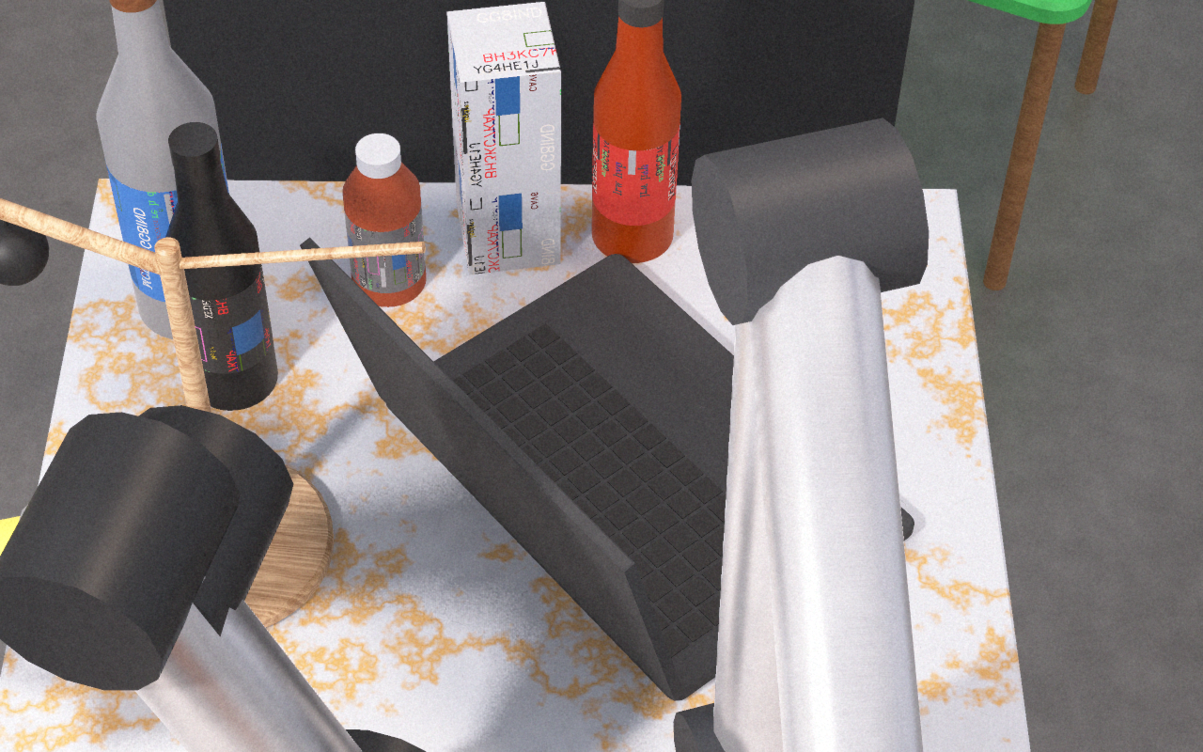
The bottle @ (223, 289) has a depth from the camera of 1.46 meters.
Of the pair the box @ (507, 135) and point (445, 168), the one farther out is point (445, 168).
Taking depth into account, point (619, 138) and the bottle @ (223, 289) are 0.29 meters apart.
From the lens, point (619, 138) is about 1.55 meters away.
Point (406, 153) appears at a camera distance of 2.14 meters.
